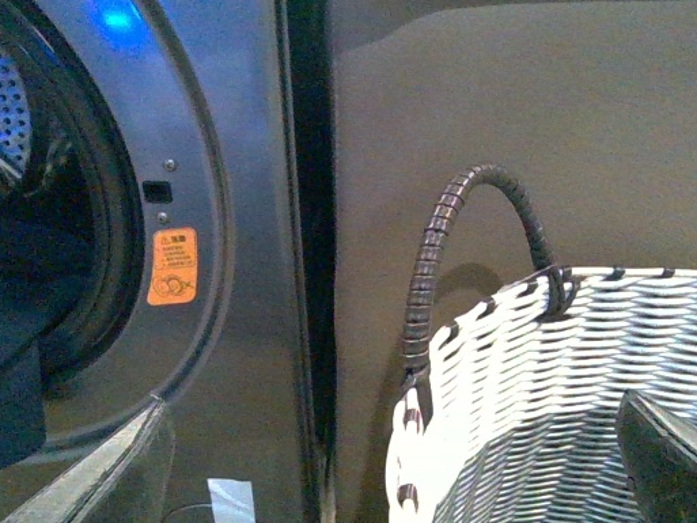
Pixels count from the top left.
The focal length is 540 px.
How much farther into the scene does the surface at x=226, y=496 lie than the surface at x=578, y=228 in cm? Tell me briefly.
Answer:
Around 12.0 centimetres, I think.
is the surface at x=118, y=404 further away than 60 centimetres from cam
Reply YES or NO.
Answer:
NO
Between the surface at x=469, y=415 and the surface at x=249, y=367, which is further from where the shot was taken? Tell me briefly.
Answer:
I'd go with the surface at x=249, y=367.
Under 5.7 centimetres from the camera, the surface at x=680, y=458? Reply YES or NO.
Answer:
NO
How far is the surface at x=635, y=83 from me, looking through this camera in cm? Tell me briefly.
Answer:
Roughly 31.9 centimetres.
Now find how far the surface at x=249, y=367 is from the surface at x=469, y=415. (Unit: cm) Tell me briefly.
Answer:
Approximately 17.5 centimetres.
